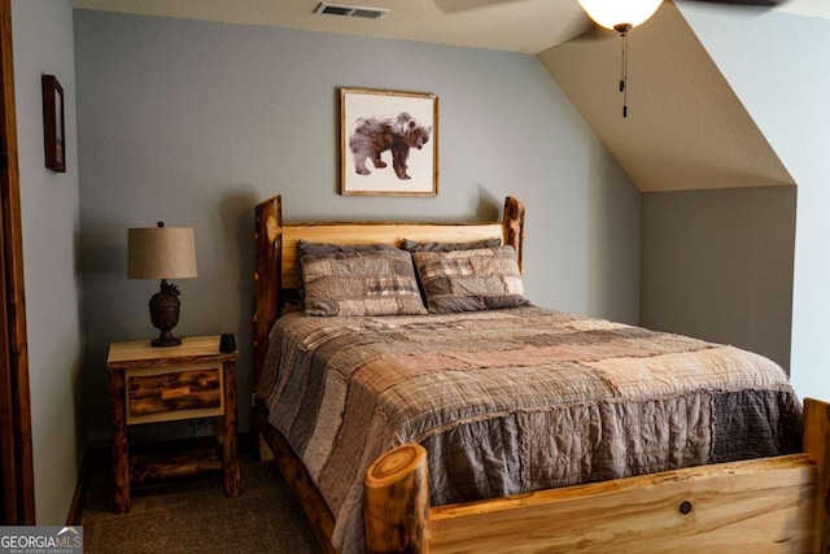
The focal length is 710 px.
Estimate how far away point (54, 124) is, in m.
2.412
